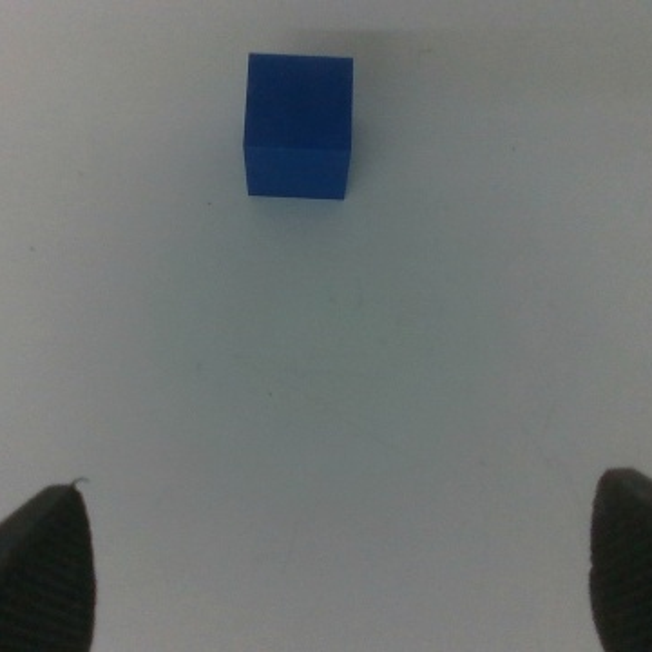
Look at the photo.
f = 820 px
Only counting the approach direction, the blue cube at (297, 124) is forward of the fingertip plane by 281 millimeters.
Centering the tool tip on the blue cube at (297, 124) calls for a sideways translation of 11 millimeters left.
